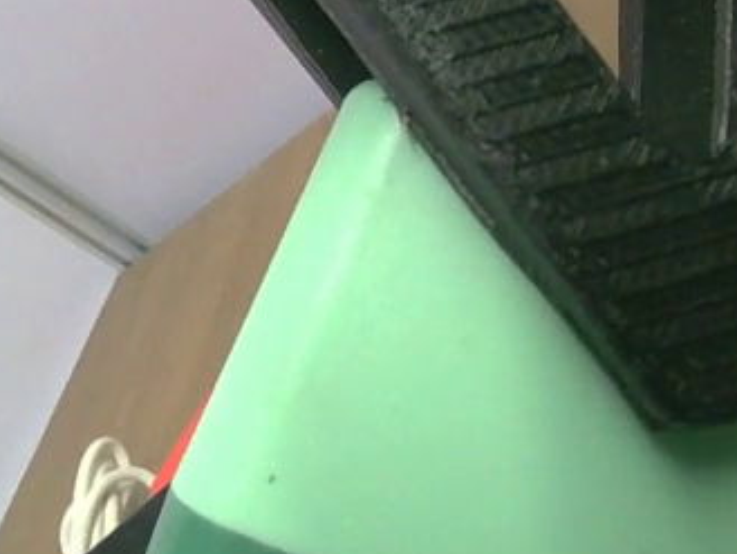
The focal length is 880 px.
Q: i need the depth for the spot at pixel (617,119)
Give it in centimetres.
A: approx. 5.0 cm
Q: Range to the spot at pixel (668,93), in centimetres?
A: approx. 7.7 cm
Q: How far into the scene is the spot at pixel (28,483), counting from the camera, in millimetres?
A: approx. 679 mm
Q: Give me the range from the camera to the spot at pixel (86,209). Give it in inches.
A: approx. 33.4 in
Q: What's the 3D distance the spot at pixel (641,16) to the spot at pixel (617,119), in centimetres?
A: approx. 3.7 cm
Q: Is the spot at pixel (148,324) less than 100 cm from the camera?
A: yes
